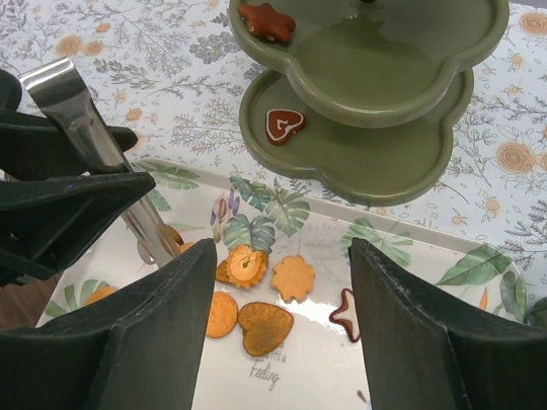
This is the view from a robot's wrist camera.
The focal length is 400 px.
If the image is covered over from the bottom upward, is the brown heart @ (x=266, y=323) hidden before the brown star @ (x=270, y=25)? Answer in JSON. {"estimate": "yes"}
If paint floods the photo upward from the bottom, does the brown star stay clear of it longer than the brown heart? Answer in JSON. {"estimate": "yes"}
